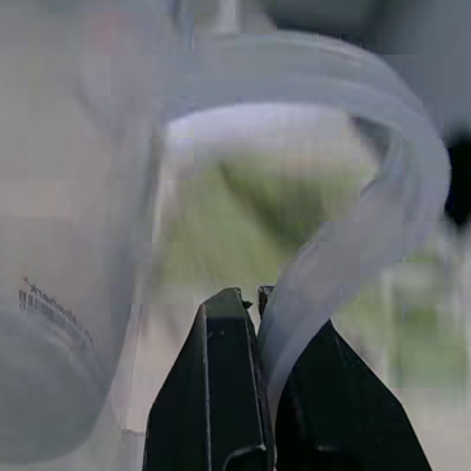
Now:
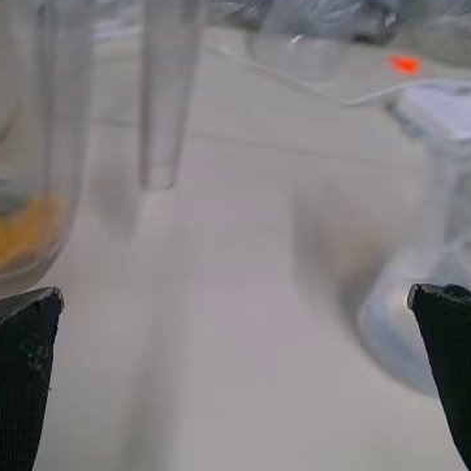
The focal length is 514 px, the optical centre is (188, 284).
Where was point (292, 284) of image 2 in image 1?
out of view
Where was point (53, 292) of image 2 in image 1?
on the gripper
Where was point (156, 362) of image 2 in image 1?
out of view
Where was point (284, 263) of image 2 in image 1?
out of view
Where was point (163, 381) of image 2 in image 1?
out of view
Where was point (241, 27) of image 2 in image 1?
out of view
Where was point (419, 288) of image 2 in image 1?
on the gripper
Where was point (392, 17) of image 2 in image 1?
out of view
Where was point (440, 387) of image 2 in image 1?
on the gripper
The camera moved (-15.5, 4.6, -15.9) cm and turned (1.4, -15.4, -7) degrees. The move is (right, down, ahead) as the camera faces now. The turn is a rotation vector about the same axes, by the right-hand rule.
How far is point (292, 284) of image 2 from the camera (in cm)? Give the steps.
In image 1: out of view, so can't triangulate
Estimated depth ≈ 31.2 cm
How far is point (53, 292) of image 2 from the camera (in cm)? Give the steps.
In image 1: it moves with the camera, so can't triangulate
Estimated depth ≈ 9.9 cm
